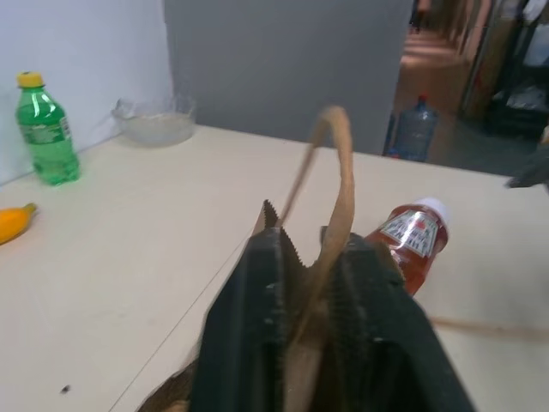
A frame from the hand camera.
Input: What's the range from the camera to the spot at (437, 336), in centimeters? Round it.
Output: 6
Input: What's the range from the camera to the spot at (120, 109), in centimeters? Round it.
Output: 71
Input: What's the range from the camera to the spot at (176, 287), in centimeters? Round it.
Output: 35
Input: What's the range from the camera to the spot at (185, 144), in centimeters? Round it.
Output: 69
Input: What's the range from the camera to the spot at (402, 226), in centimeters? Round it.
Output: 32
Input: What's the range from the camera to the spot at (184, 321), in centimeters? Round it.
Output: 32
